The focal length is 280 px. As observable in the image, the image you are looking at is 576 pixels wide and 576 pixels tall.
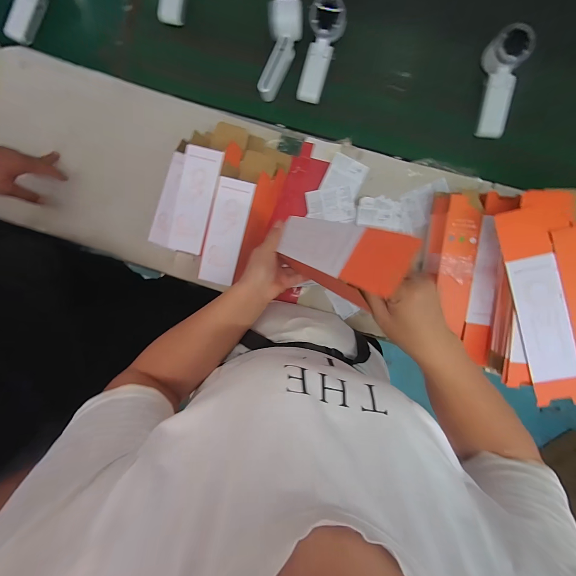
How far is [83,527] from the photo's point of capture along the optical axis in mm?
149

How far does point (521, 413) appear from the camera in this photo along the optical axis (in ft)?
4.192

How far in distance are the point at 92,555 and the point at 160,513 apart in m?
0.032

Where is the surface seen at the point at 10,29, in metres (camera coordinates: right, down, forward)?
(-0.569, -0.531, 0.581)

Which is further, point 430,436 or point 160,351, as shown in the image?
point 160,351

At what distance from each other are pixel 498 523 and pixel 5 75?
1.027m

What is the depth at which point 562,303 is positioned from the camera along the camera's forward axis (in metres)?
0.384

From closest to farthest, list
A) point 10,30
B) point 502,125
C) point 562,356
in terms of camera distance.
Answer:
point 562,356 → point 502,125 → point 10,30

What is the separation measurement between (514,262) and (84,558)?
0.522 metres

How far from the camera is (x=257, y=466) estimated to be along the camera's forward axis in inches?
7.16

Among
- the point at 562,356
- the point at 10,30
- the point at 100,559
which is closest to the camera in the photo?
the point at 100,559

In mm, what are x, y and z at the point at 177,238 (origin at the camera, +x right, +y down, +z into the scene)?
(-189, -85, 486)

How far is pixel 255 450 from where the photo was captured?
0.190 meters

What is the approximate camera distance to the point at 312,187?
1.852ft

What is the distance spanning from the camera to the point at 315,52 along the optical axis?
540mm

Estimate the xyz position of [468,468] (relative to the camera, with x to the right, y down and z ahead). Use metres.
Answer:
(0.199, 0.199, 0.313)

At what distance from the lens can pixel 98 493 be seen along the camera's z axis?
0.540 ft

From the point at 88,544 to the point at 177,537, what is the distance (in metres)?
0.043

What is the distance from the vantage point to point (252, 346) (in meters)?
0.392

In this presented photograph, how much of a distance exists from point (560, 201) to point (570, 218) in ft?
0.091

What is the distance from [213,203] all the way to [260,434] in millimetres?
379

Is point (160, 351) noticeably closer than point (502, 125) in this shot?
Yes

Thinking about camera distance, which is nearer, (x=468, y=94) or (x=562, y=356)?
(x=562, y=356)
